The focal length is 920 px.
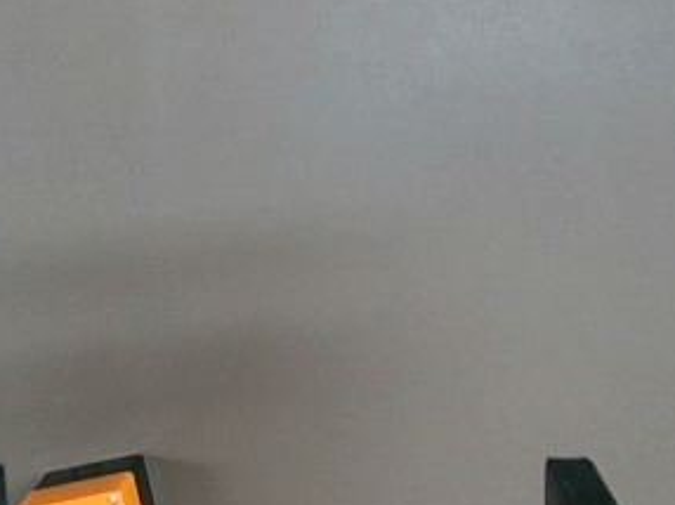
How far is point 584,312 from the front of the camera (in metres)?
0.628

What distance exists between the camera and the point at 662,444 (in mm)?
642

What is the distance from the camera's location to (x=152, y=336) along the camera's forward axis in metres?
0.638

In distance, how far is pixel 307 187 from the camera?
61.7 cm

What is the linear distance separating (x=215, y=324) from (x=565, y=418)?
247 mm

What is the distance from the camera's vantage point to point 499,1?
1.942ft

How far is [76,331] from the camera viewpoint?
0.638m

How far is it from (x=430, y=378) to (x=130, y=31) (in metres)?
0.311

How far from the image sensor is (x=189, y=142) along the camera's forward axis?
614mm

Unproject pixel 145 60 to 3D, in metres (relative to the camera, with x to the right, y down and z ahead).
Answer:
(-0.129, -0.130, 0.604)

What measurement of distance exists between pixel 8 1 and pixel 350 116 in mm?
244

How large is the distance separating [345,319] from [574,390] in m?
0.164

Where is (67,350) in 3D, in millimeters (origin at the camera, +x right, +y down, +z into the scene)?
(-186, 66, 641)

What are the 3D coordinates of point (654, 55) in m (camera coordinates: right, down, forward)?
(0.212, -0.131, 0.596)

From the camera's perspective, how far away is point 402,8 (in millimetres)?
594

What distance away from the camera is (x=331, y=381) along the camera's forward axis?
0.641 m

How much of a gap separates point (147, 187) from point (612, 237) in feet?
1.037

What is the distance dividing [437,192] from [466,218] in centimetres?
2.6
